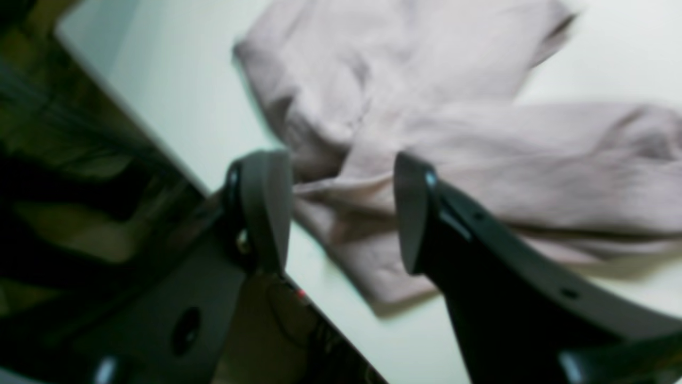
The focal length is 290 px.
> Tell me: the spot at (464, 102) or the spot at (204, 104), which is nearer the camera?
spot at (464, 102)
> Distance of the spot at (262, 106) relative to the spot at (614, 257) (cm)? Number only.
30.9
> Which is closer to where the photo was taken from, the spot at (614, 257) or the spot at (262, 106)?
spot at (614, 257)
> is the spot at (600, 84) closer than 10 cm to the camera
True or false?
False.
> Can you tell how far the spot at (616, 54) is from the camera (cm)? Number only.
25.0
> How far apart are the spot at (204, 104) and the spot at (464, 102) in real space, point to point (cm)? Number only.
24.9
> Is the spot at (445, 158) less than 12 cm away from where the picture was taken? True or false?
False.
